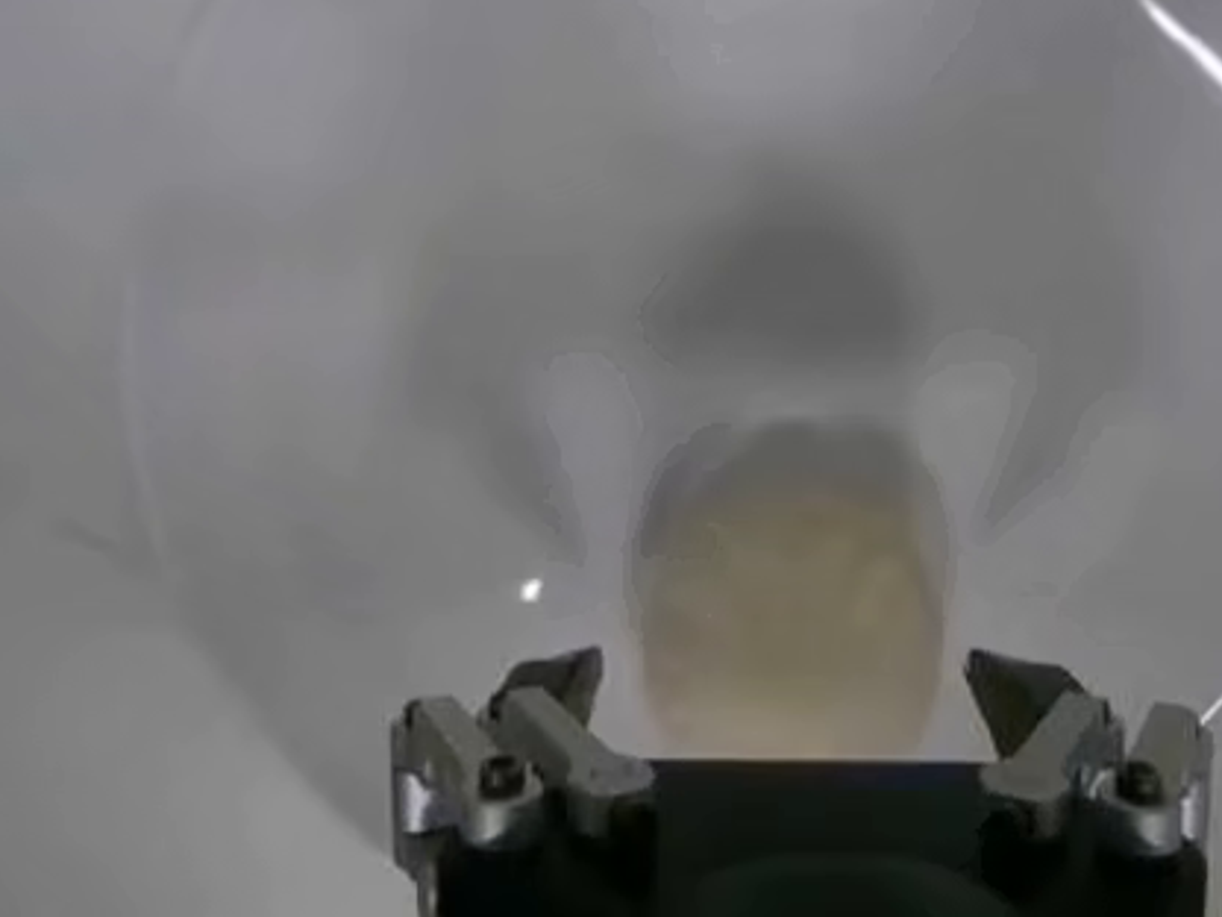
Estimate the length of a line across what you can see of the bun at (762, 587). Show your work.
Real size ≈ 8.8 cm
Edge pixels: (630, 587), (947, 587)
Size in pixels = 947 − 630 = 317 px
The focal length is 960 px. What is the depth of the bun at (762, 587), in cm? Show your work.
Distance = focal length × real size ÷ size in pixels = 960 × 8.8 ÷ 317 = 26.6 cm
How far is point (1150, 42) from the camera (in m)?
0.255
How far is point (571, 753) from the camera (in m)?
0.156
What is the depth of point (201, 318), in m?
0.236
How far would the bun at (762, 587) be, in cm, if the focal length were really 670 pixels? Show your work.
Distance = focal length × real size ÷ size in pixels = 670 × 8.8 ÷ 317 = 18.6 cm
